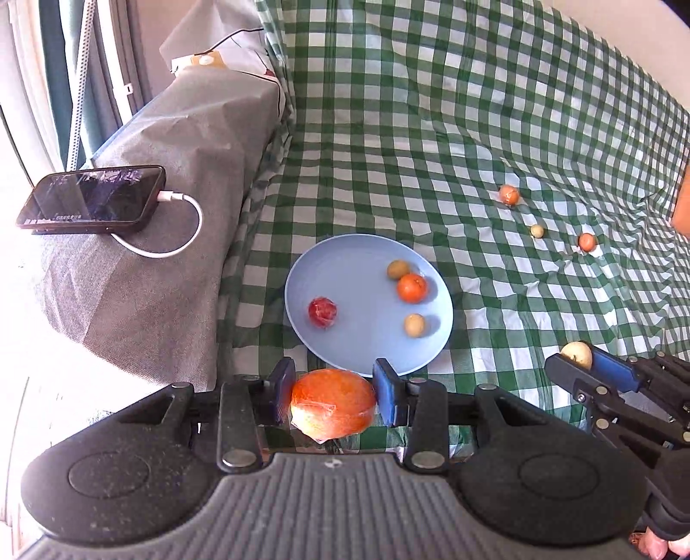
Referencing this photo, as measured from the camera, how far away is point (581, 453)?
5.0cm

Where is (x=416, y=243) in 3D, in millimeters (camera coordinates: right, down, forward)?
(120, -65, 464)

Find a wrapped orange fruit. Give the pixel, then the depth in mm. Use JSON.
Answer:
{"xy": [332, 405], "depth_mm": 118}

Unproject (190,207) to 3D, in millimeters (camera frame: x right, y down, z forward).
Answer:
(-122, -67, 247)

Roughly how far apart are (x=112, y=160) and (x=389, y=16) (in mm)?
592

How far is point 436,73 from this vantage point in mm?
552

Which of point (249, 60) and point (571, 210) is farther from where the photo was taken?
point (571, 210)

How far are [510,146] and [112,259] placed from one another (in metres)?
0.777

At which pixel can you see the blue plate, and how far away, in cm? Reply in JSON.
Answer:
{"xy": [358, 345], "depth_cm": 35.0}

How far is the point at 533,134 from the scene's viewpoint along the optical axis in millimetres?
608

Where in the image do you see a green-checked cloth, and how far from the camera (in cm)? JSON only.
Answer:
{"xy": [496, 129], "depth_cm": 60.8}

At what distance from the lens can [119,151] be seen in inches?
10.33

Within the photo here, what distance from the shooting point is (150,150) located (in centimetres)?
27.5

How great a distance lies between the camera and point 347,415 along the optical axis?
11.7 cm

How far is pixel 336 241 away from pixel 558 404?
1.212ft

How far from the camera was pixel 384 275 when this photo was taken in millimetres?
409

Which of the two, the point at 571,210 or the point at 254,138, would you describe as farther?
the point at 571,210

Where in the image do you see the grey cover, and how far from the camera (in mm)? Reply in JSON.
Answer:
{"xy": [151, 280], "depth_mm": 224}

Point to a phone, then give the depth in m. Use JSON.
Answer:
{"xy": [93, 200], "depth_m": 0.213}

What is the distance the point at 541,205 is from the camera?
567 millimetres

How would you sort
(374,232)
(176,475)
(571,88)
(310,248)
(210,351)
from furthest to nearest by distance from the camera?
1. (571,88)
2. (374,232)
3. (310,248)
4. (210,351)
5. (176,475)

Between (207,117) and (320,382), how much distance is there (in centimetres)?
35.4
